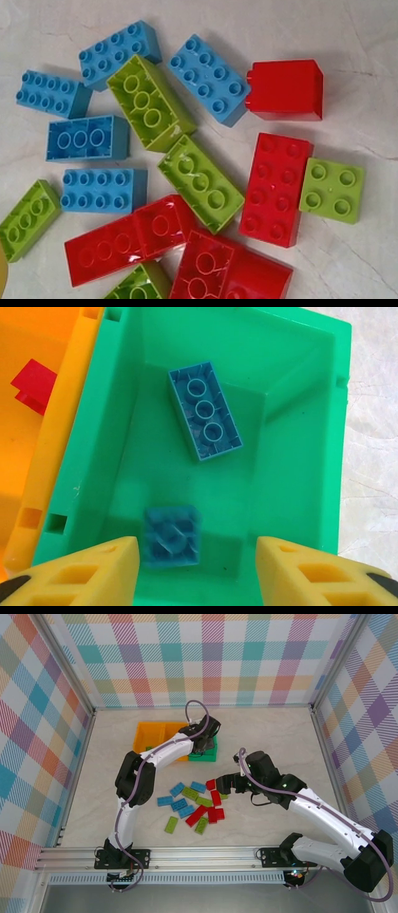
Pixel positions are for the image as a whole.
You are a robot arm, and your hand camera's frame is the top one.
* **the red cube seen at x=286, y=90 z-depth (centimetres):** 24.8
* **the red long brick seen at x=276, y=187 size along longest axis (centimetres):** 6.4
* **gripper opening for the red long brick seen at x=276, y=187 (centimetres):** 3.2
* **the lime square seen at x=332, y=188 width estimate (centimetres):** 3.2
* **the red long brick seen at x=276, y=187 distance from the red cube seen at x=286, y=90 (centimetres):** 5.9
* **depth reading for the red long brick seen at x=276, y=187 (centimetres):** 24.9
